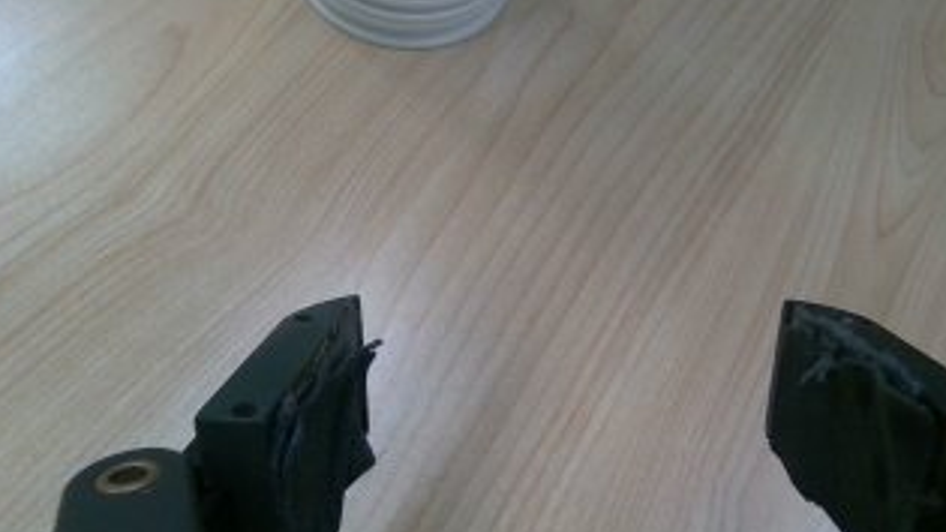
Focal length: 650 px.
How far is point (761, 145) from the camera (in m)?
0.219
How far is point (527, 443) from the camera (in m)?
0.168
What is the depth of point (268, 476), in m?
0.069
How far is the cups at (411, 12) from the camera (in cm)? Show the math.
Physical span ≈ 5.9 cm
Edges: (319, 12), (500, 12)
Span in the image = 500 - 319 = 181 px
Distance = focal length * physical span / span in the image = 650 * 5.9 / 181 = 21.2 cm
